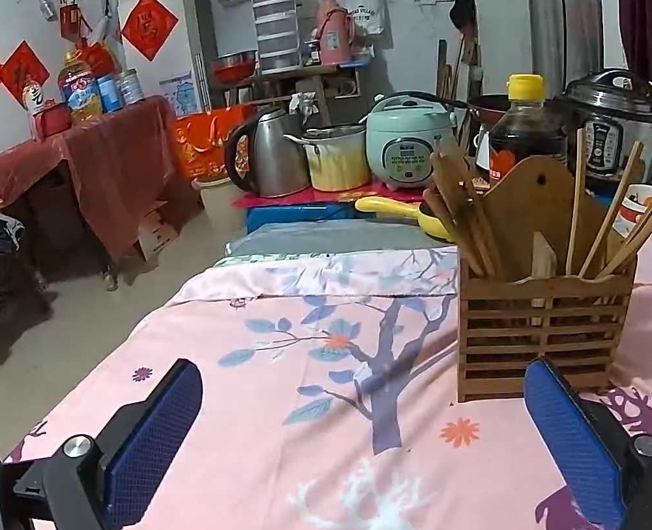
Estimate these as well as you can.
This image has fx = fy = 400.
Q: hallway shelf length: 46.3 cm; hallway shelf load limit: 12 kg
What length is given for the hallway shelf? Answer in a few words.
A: 46.3 cm
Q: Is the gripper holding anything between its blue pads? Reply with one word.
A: No
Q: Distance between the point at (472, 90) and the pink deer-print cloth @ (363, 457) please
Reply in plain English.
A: The distance of the point at (472, 90) from the pink deer-print cloth @ (363, 457) is about 7.2 ft.
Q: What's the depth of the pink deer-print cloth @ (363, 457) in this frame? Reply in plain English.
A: The pink deer-print cloth @ (363, 457) is at a depth of 0.9 ft.
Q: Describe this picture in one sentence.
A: An open gripper with blue pads is over a table with a pink tree-print cloth, a wooden holder of utensils and, further back, a kettle, a pot and cookers in a cluttered room.
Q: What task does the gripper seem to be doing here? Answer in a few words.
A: Unclear; the gripper is open and empty
